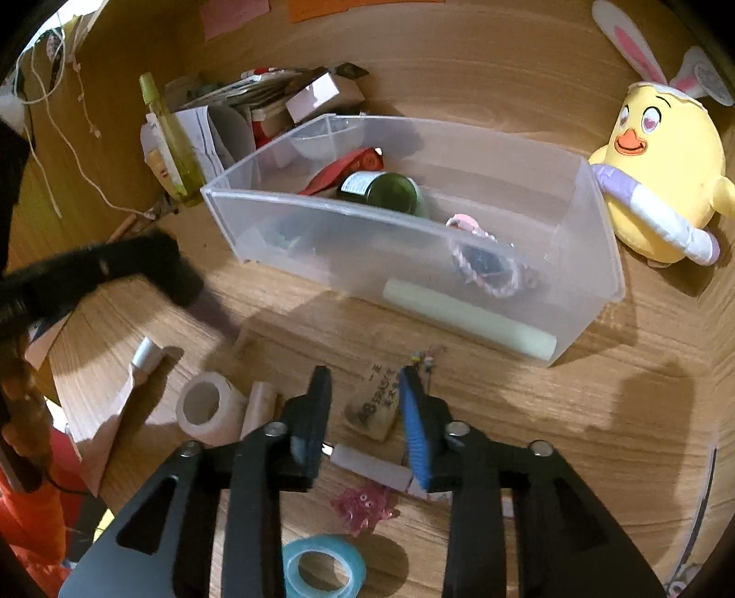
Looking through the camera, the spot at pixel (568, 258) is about 6.5 inches away.
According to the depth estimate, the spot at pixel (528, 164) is 7.3 inches from the camera.
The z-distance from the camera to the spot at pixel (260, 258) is 8.6 inches.
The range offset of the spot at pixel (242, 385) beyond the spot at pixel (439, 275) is 1.1 inches.
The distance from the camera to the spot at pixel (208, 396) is 5.4 inches.
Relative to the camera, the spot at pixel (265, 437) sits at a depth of 2.8 inches.
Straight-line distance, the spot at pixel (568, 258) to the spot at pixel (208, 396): 10.0 inches.
